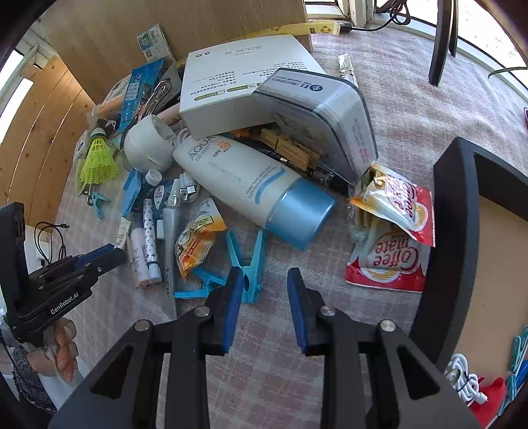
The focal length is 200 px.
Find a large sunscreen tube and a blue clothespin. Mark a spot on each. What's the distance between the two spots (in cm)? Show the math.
Large sunscreen tube: at (251, 185), depth ~ 12.6 cm
Blue clothespin: at (252, 264), depth ~ 13.4 cm
Offset across the image ~ 5.1 cm
Depth offset = 13.4 - 12.6 = 0.8 cm
Straight-line distance = sqrt(offset across the image**2 + depth offset**2) = sqrt(5.1**2 + 0.8**2) = 5.2 cm
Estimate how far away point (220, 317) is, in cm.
7.6
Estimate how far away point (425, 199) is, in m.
0.108
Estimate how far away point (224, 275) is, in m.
0.150
